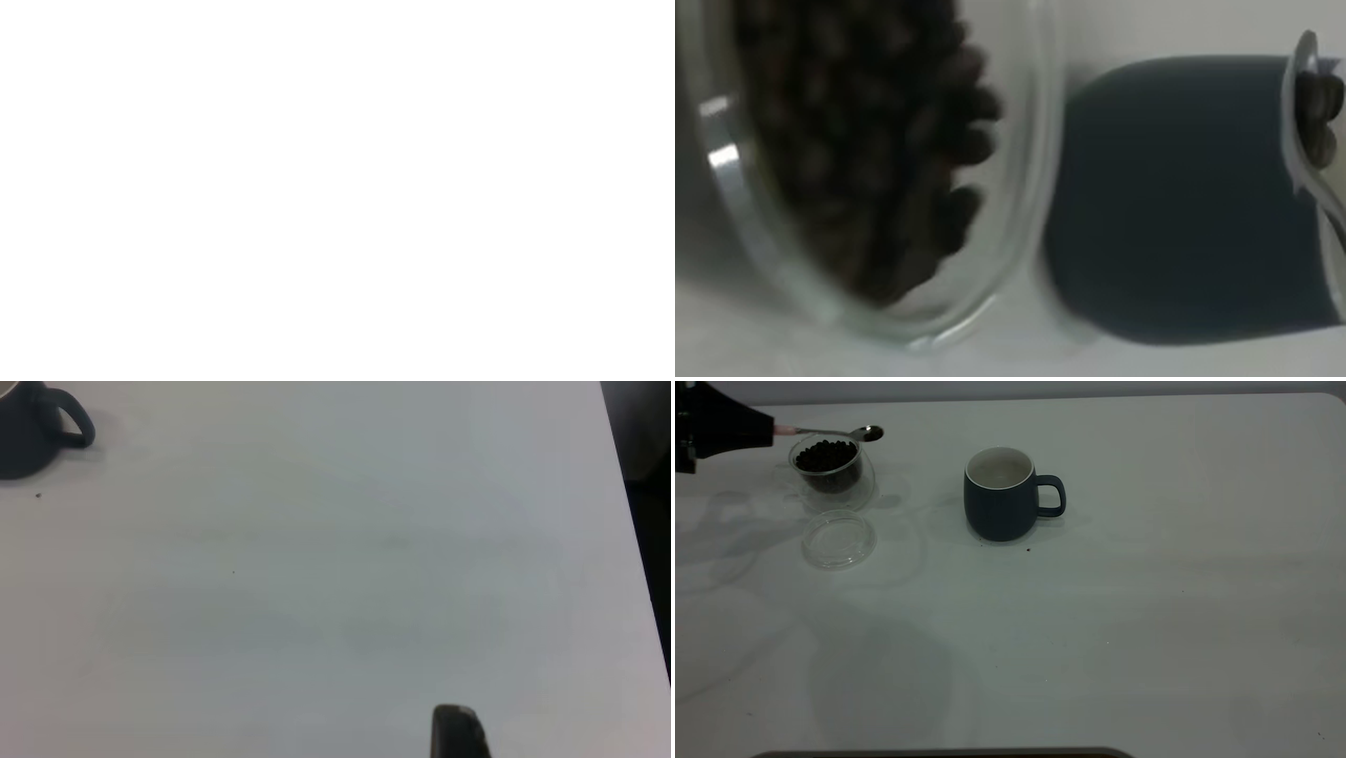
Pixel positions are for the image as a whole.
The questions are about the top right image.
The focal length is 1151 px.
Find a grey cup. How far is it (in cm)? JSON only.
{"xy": [1186, 207], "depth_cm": 32.8}
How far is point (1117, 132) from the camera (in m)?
0.34
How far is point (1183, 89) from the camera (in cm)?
34.2
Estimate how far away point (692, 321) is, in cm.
23.1
